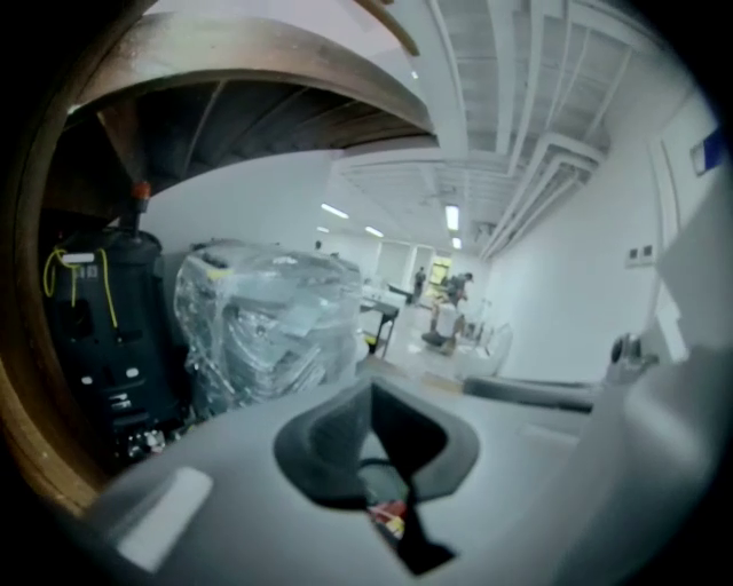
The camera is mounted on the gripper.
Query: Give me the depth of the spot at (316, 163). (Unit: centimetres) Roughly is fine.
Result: 166 cm
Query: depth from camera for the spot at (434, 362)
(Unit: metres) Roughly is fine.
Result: 2.60 m
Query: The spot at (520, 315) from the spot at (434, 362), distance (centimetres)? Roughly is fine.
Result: 147 cm
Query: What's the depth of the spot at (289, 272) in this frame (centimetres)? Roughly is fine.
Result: 42 cm
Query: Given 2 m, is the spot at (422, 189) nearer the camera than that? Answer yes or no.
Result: No
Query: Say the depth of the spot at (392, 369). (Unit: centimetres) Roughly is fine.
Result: 181 cm
